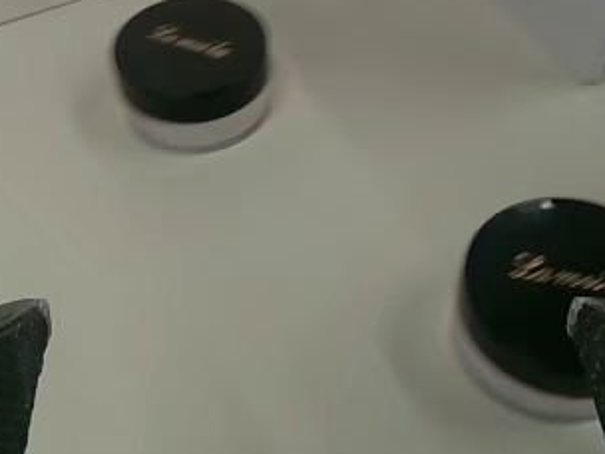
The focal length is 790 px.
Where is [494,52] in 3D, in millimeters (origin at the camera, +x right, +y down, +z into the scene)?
(70, -64, 295)

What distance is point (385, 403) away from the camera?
208 millimetres

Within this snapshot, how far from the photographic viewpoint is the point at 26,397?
0.296 feet

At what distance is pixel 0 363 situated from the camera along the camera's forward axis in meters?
0.082

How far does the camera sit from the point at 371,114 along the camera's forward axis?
279 millimetres

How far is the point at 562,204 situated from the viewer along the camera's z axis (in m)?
0.212

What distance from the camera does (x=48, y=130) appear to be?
11.03 inches

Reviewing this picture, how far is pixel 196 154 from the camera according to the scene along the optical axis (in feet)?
0.883

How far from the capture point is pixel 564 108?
0.905 feet

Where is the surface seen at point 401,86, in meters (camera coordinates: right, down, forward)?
(0.035, -0.050, 0.287)

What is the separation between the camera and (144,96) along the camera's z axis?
9.88 inches

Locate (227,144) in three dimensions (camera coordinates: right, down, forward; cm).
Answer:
(-2.6, -2.8, 26.8)
